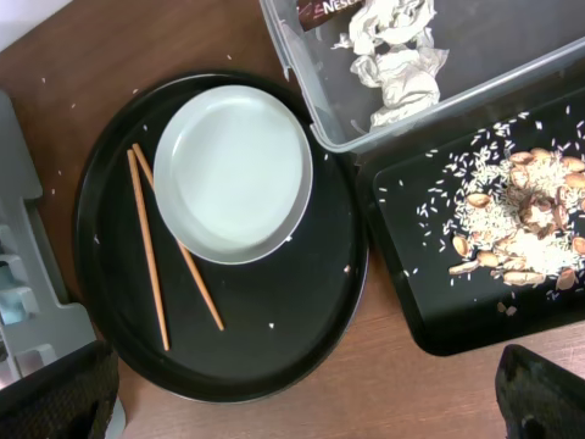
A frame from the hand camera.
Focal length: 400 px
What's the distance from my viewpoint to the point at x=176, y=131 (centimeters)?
Approximately 45.2 cm.
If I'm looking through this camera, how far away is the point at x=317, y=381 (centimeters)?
Approximately 41.9 cm.
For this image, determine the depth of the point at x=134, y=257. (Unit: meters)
Approximately 0.489 m.
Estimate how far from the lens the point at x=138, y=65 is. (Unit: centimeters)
Approximately 48.9 cm.
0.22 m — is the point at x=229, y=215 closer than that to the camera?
No.
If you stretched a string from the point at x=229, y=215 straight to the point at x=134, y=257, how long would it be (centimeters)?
Approximately 14.2 cm.
